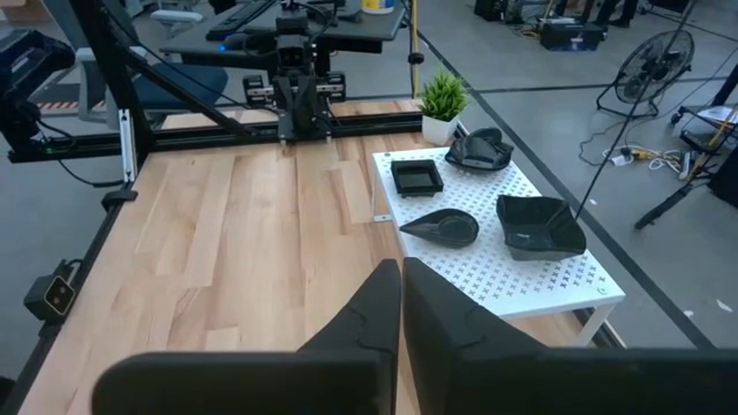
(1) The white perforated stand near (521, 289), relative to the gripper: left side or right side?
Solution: Right, I think.
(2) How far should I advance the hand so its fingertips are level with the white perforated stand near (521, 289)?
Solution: 252 mm forward.
